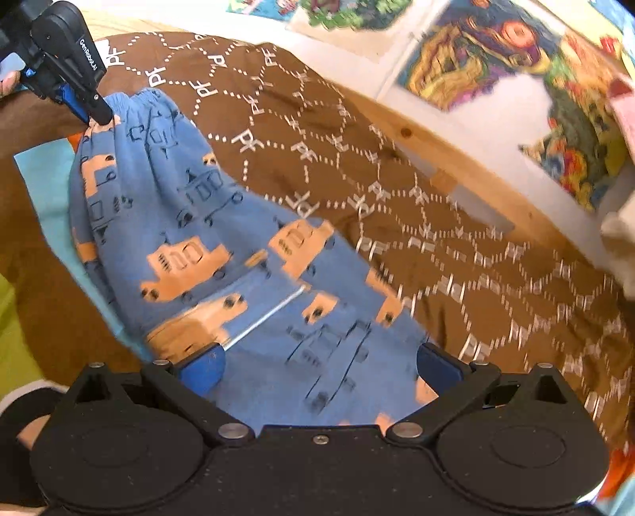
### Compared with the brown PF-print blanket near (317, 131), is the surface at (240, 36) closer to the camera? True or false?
False.

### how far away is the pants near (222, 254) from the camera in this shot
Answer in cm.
24 centimetres.

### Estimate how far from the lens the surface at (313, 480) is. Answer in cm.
4 centimetres.

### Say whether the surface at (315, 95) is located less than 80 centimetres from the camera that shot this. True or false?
True.

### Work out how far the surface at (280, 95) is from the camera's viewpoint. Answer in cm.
37 centimetres.

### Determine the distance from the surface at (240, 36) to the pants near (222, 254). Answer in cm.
73 centimetres.

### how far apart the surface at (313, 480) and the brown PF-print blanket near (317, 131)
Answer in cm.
45 centimetres.

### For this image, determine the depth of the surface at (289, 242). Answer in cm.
28 centimetres.

